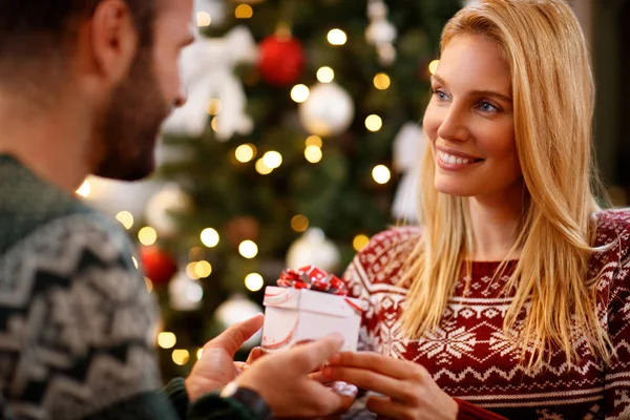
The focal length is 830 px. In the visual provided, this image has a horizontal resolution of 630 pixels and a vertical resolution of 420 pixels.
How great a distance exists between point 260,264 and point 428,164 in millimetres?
1963

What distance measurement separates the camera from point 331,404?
1.30 meters

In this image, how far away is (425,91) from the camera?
3.67 metres

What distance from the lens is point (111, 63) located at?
1.01 meters

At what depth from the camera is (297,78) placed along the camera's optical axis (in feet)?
12.4

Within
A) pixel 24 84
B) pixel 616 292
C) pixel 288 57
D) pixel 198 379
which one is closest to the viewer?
pixel 24 84

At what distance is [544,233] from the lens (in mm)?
1821

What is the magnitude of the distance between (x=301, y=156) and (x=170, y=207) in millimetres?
651

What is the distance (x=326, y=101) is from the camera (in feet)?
11.5

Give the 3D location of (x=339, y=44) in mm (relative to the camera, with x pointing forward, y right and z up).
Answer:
(3717, 110, 737)

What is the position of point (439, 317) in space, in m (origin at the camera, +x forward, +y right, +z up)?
(1.84, 0.27, -0.24)

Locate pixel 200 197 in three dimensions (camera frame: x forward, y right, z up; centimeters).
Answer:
(396, -54, 6)

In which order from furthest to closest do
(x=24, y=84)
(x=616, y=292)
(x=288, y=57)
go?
(x=288, y=57)
(x=616, y=292)
(x=24, y=84)

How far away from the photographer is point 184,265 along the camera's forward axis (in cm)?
416

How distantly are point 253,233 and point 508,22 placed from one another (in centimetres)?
225

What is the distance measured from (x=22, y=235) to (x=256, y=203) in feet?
9.83

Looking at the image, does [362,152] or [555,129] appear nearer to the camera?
[555,129]

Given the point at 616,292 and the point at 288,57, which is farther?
the point at 288,57

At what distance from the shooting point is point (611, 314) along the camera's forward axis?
5.66 feet

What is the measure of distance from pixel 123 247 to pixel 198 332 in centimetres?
314

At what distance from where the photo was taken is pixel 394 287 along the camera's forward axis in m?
1.97

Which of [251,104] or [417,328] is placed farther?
[251,104]

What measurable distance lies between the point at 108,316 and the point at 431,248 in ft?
3.82
